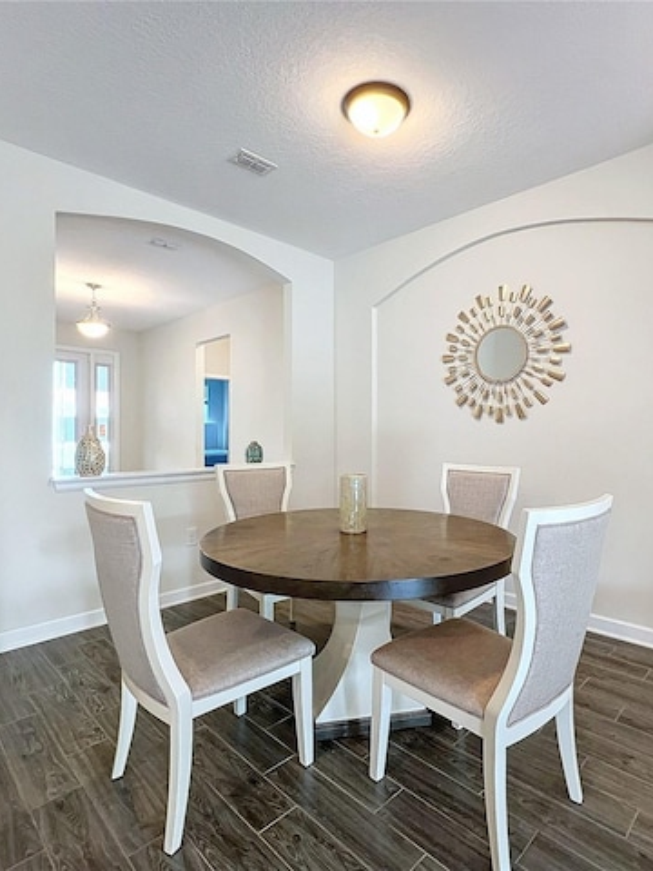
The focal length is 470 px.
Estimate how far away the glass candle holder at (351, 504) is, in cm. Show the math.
Edges: (353, 473), (353, 534)
True size ≈ 24.5 cm
Size in the image = 534 − 473 = 61 px
Distance = focal length × true size ÷ size in the image = 470 × 24.5 ÷ 61 = 188.8 cm
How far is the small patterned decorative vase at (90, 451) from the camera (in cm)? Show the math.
Edges: (90, 425), (90, 478)
True size ≈ 32.0 cm
Size in the image = 478 − 425 = 53 px
Distance = focal length × true size ÷ size in the image = 470 × 32.0 ÷ 53 = 283.8 cm
